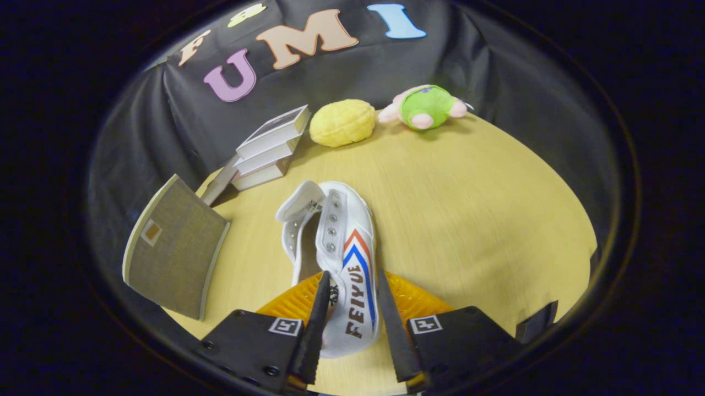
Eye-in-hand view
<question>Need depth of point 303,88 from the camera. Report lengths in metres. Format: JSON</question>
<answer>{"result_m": 0.630}</answer>
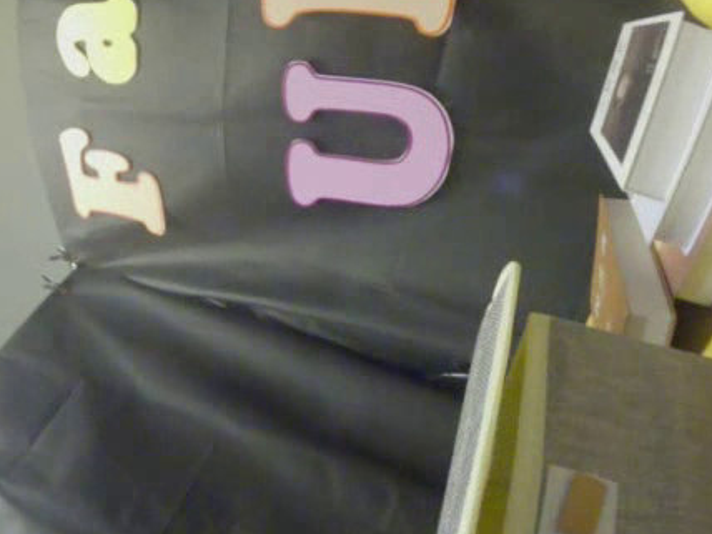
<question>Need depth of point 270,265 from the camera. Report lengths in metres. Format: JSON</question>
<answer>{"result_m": 1.320}</answer>
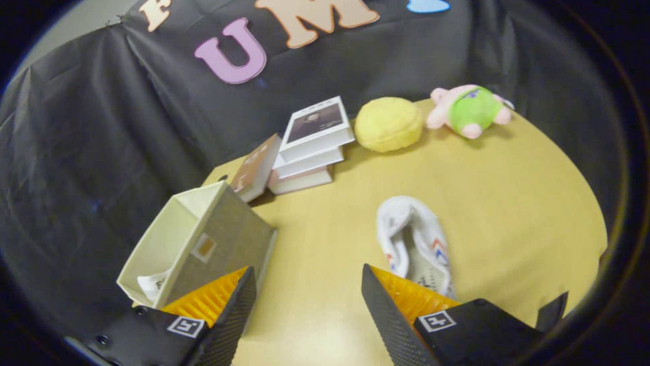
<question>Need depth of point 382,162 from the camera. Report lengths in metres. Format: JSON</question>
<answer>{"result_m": 0.494}</answer>
